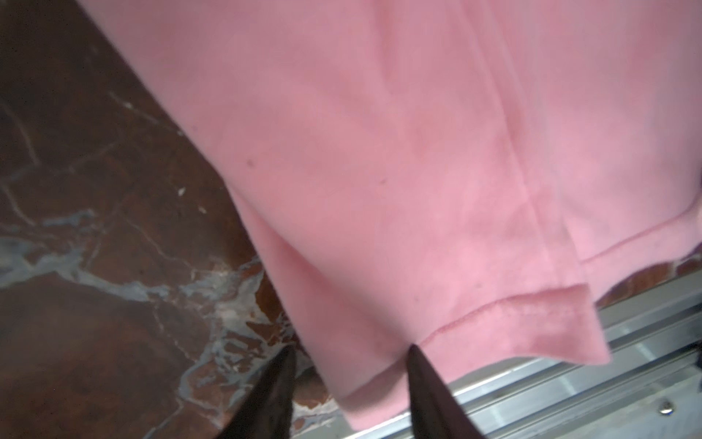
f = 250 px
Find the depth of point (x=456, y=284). 93 mm
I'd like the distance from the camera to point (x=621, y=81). 81 mm
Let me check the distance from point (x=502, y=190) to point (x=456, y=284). 36 mm
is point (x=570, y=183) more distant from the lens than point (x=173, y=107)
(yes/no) yes
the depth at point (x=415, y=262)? 88 mm
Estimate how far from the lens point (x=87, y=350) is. 81 mm
